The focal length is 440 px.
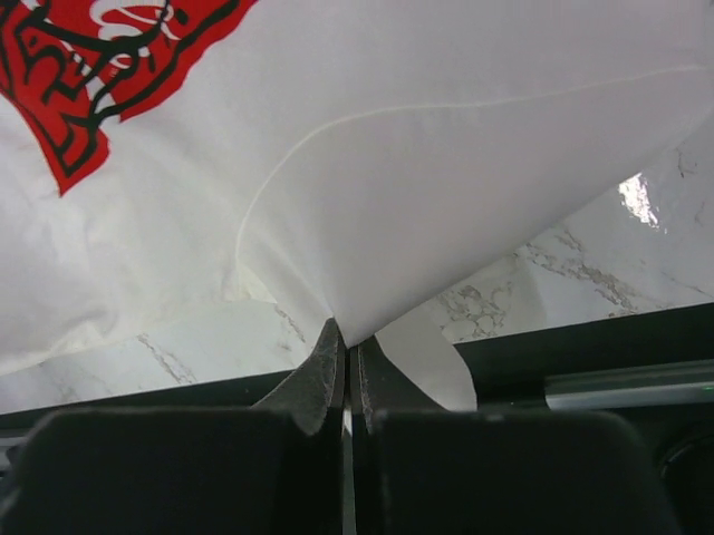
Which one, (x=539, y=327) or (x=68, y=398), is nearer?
(x=539, y=327)

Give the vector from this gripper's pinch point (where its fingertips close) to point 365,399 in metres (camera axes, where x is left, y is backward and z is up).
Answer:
(-0.004, 0.068, -0.004)

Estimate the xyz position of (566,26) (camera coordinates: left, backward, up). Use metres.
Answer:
(-0.085, -0.173, 0.097)

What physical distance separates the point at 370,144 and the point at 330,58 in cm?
4.7

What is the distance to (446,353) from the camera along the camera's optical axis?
0.725ft

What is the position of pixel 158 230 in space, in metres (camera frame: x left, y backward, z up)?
(0.139, -0.307, 0.027)

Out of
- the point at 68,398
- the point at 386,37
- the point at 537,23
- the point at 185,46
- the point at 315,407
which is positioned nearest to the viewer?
the point at 315,407

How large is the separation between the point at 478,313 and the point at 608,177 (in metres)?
0.09

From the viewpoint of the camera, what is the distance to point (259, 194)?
260mm

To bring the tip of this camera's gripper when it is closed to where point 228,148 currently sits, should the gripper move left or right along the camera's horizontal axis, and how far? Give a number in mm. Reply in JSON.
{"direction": "left", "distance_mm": 73}

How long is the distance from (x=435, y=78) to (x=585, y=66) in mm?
62

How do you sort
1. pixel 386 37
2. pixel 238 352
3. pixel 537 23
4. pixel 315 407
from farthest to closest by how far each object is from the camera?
pixel 238 352
pixel 386 37
pixel 537 23
pixel 315 407

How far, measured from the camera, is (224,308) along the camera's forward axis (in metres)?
0.31

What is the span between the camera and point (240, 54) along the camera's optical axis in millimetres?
233

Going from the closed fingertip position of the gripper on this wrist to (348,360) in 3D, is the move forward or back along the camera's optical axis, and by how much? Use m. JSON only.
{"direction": "back", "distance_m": 0.045}

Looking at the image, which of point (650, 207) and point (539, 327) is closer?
point (650, 207)

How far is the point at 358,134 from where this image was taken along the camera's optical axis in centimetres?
22.6

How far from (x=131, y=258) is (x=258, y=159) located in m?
0.15

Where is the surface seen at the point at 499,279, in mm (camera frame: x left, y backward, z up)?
(-73, -221, -5)

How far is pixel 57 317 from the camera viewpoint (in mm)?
400

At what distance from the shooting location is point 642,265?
19.3cm

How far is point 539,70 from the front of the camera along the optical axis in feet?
0.60

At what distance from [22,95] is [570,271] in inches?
15.11

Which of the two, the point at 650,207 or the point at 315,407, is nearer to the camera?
the point at 315,407

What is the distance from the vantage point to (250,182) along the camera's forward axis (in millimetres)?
259

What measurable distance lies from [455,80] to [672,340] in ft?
0.51

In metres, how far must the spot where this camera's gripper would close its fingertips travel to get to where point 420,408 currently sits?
0.07
